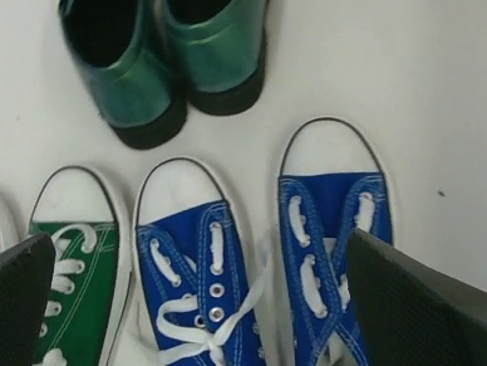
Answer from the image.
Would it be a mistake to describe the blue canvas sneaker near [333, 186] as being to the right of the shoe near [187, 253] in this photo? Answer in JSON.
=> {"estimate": "no"}
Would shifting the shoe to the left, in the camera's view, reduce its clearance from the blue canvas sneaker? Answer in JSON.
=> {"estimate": "no"}
